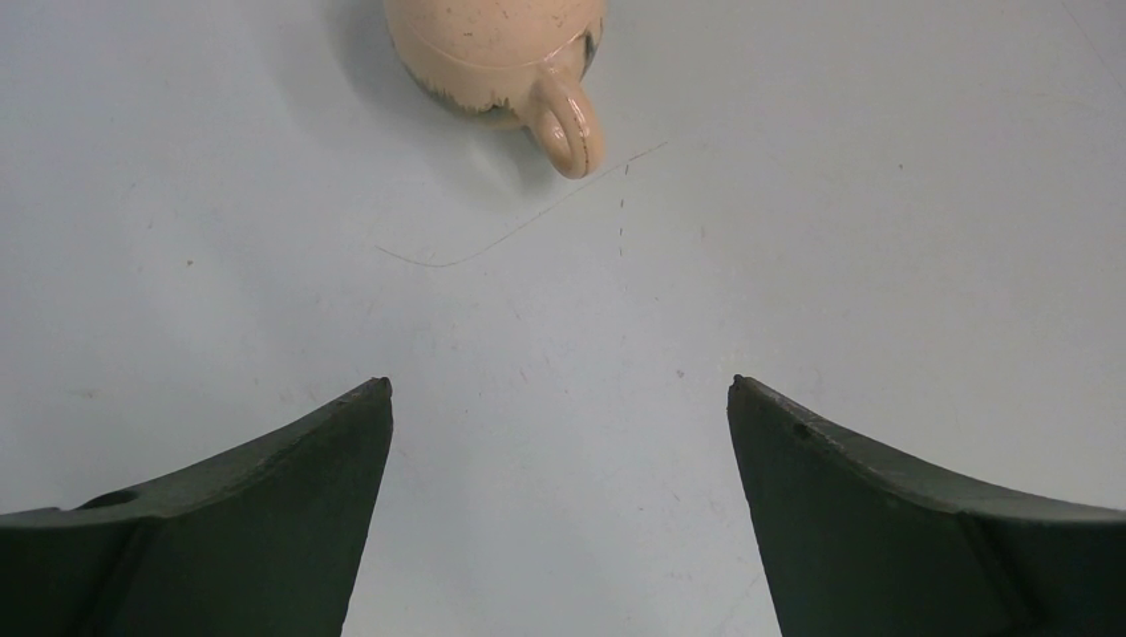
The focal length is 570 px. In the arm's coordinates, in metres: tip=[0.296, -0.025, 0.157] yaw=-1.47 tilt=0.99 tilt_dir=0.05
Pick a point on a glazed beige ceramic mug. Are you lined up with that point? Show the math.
Glazed beige ceramic mug: at (498, 53)
Spot straight below the gripper: (542, 390)
Error right in the picture ≈ -0.021 m
Error up in the picture ≈ 0.138 m
Picture right, in the arm's axes = (cos(yaw), sin(yaw)) = (cos(-1.47), sin(-1.47)) = (0.101, -0.995)
Picture up, in the arm's axes = (-sin(yaw), cos(yaw)) = (0.995, 0.101)
Move = error right × picture right + error up × picture up = -0.021 × (0.101, -0.995) + 0.138 × (0.995, 0.101) = (0.135, 0.035) m
New position = tip + move = (0.296, -0.025) + (0.135, 0.035) = (0.431, 0.010) m
Distance to move = √(0.135² + 0.035²) = 0.139 m
Lined up (within 0.02 m)? 0.139 ≥ 0.02, so no
